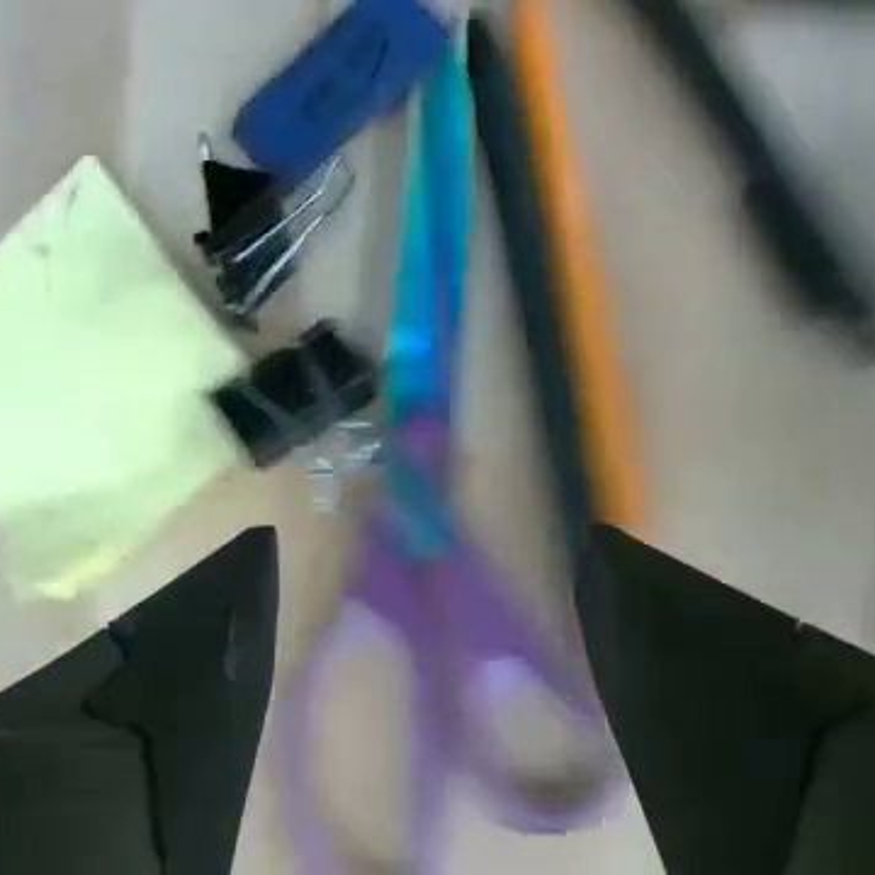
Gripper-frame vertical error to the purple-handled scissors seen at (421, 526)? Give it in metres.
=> Down: 0.029 m.
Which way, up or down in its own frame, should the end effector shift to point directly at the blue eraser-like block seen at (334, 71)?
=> Up.
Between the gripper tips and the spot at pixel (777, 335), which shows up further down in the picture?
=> The gripper tips.
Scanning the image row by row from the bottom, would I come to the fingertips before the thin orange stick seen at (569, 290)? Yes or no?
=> Yes.
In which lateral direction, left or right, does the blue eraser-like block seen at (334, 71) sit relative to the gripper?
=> Left.
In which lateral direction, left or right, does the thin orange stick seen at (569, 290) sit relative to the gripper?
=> Right.
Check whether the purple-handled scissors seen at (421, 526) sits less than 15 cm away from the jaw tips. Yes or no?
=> Yes.
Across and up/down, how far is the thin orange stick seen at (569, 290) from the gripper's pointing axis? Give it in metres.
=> Right: 0.033 m / up: 0.025 m.
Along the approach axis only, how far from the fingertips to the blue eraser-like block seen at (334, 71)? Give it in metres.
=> 0.085 m.
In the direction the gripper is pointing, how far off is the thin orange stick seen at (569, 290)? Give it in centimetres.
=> 7.7 cm.
